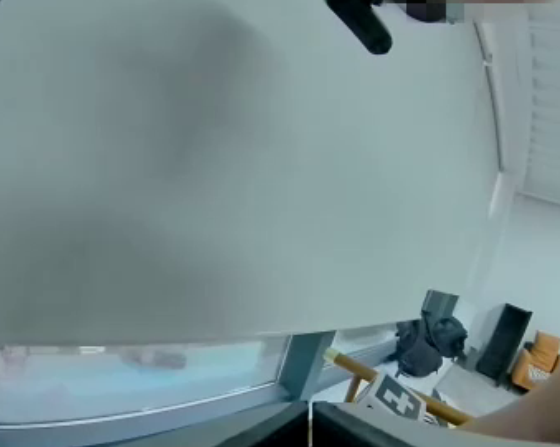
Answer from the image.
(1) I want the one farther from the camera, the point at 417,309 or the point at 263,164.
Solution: The point at 417,309 is further away.
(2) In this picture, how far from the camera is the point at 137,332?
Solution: Roughly 0.337 m.
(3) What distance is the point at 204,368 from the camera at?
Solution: I'd estimate 0.779 m.
